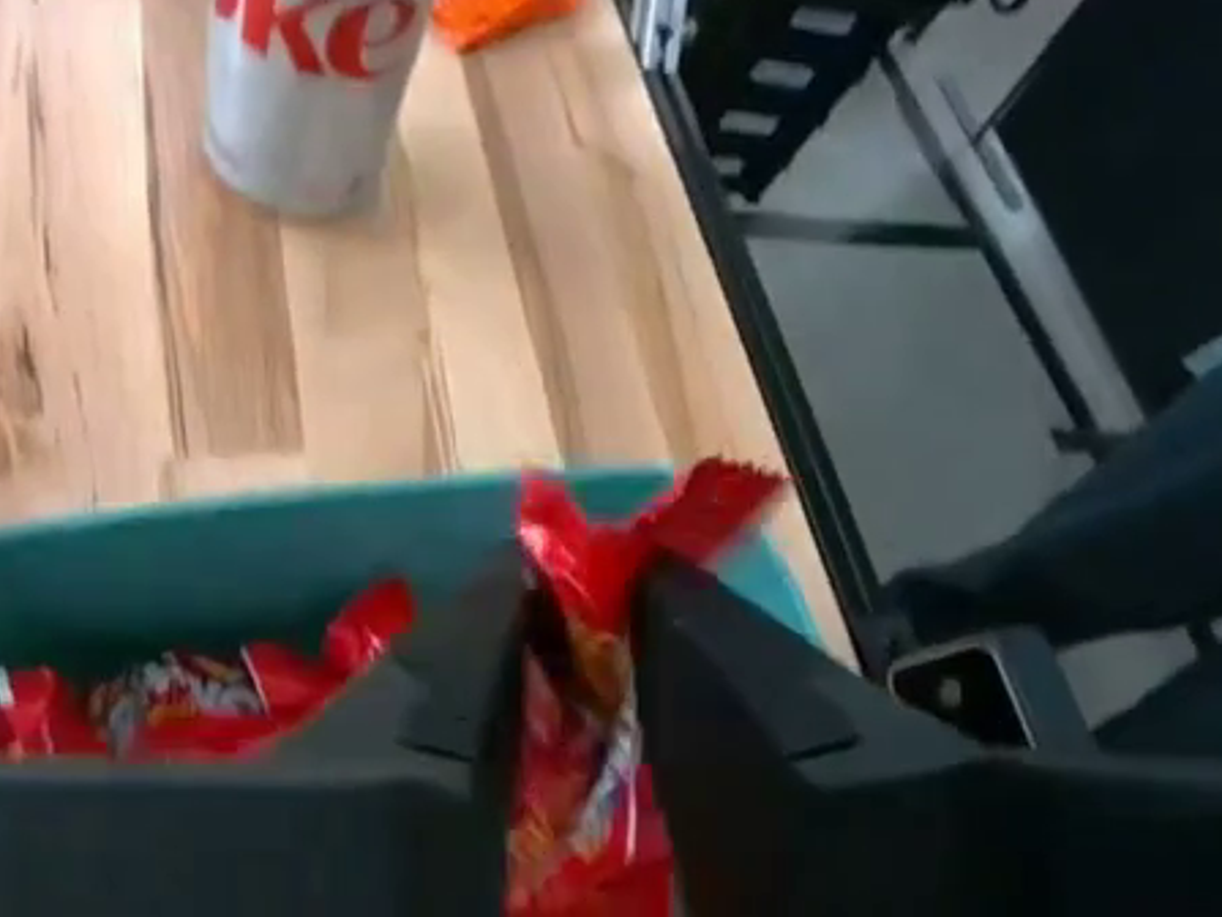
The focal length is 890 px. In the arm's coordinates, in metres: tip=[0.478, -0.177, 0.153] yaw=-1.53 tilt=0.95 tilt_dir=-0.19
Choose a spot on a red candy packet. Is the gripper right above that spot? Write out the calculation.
Red candy packet: at (587, 615)
Going straight down, the gripper lands at: (586, 587)
Gap right in the picture: about -0.003 m
Gap up in the picture: about -0.007 m
Picture right, in the arm's axes = (cos(yaw), sin(yaw)) = (cos(-1.53), sin(-1.53)) = (0.041, -0.999)
Picture up, in the arm's axes = (-sin(yaw), cos(yaw)) = (0.999, 0.041)
Move = gap right * picture right + gap up * picture up = -0.003 * (0.041, -0.999) + (-0.007) * (0.999, 0.041) = (-0.007, 0.003) m
New position = tip + move = (0.478, -0.177) + (-0.007, 0.003) = (0.471, -0.174) m
Length of the move = sqrt((-0.007)^2 + 0.003^2) = 0.008 m
Lined up (within 0.02 m)? 0.008 < 0.02, so yes
